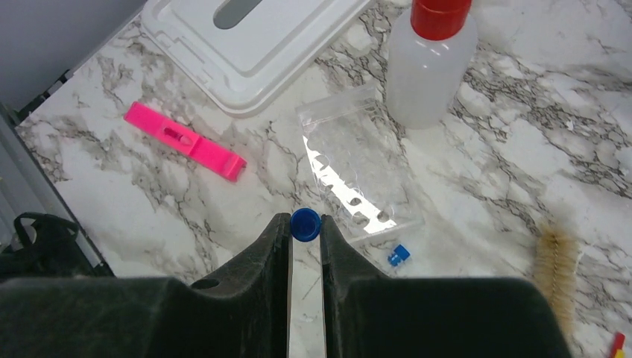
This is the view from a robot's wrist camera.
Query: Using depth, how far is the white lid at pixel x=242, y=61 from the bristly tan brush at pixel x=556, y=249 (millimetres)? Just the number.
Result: 330
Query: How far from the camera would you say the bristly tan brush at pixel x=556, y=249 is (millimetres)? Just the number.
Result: 240
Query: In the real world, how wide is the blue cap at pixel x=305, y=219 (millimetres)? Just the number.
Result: 12
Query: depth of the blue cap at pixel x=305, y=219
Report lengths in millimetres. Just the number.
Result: 131
